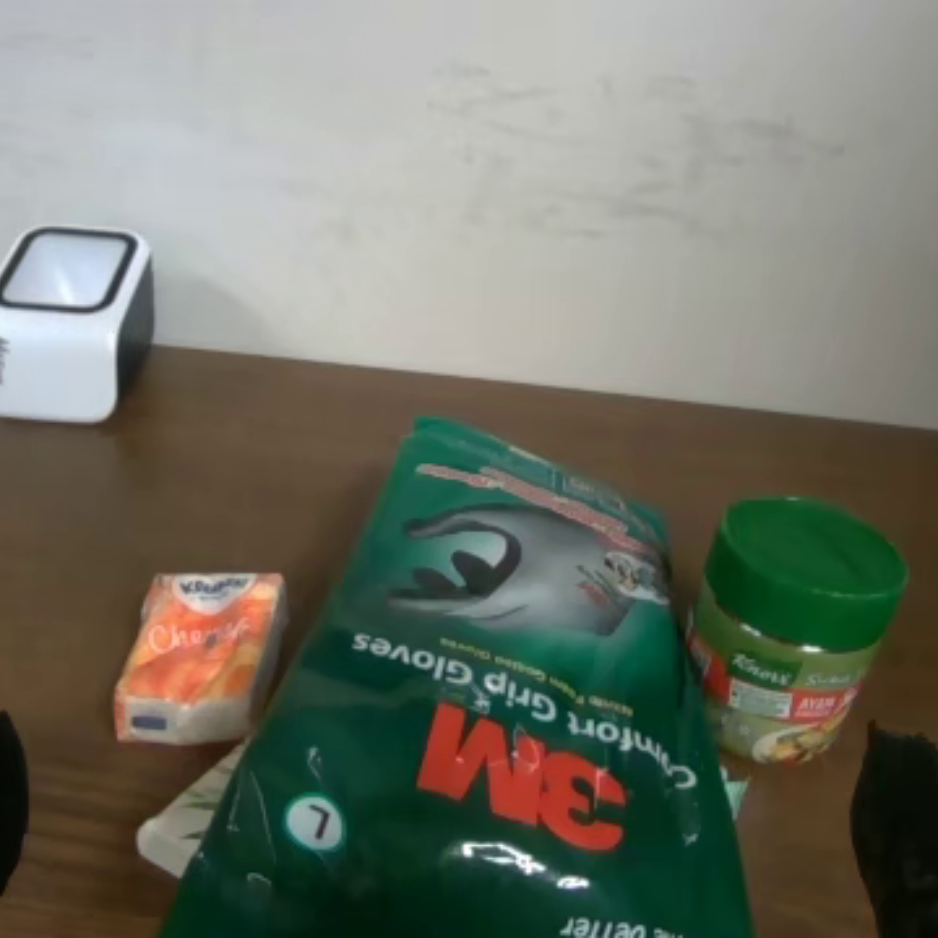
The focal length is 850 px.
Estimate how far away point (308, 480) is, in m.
0.481
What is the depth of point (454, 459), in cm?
38.0
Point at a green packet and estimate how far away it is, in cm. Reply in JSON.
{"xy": [475, 785], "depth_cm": 22.2}
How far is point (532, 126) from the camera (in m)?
0.541
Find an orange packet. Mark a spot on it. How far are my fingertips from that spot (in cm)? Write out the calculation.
Where the fingertips would meet: pixel (418, 776), depth ≈ 9.5 cm
Orange packet: pixel (194, 681), depth ≈ 30.5 cm
Ahead = object depth - fingertip depth = 30.5 - 9.5 = 21.0 cm
Right of the fingertips ≈ -8.1 cm
Down from the fingertips ≈ 4.3 cm
Total distance = √(ahead² + right² + down²) = √(21.0² + (-8.1)² + 4.3²) = 22.9 cm
